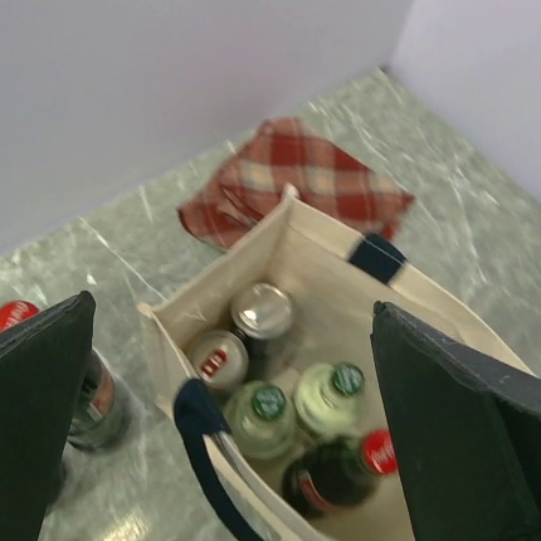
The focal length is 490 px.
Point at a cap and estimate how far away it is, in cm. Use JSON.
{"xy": [262, 311], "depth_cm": 44.0}
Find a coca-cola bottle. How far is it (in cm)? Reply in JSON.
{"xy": [337, 473], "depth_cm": 34.2}
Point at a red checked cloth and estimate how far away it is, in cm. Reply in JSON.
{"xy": [335, 184], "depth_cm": 68.2}
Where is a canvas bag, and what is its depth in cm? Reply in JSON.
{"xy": [335, 272], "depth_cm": 39.2}
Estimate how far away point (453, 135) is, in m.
0.795
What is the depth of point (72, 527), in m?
0.468
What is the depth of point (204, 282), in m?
0.336
